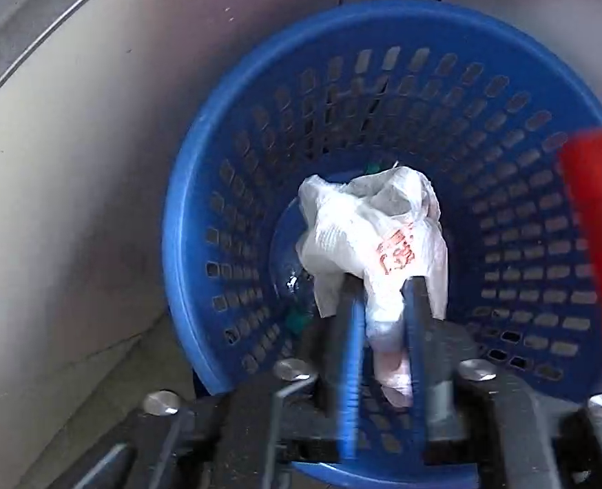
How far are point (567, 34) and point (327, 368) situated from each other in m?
0.226

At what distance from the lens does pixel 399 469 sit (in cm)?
18.1

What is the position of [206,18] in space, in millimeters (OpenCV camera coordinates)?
(-45, -94, 162)

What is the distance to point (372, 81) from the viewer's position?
0.248m

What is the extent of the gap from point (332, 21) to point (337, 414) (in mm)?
179

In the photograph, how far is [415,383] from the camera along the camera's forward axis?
8.0 cm

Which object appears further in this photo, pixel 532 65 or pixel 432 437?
pixel 532 65

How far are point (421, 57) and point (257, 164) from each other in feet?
0.390

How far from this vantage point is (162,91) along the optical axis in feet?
0.598

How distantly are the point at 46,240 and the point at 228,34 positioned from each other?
0.136 metres

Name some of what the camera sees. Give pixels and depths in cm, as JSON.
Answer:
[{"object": "blue basket", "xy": [455, 142], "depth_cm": 30.1}, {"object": "grey cabinet", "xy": [57, 173], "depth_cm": 16.0}, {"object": "crumpled white bag", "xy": [374, 235], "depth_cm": 11.5}]

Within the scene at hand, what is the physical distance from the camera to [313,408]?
0.080m

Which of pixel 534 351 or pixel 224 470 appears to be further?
pixel 534 351

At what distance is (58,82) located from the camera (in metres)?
0.122

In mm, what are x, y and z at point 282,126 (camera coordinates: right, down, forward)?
(-12, -70, 249)

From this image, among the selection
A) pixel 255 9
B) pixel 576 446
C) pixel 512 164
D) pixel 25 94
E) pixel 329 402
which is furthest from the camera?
pixel 512 164

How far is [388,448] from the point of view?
0.203m

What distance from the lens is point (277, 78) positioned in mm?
202
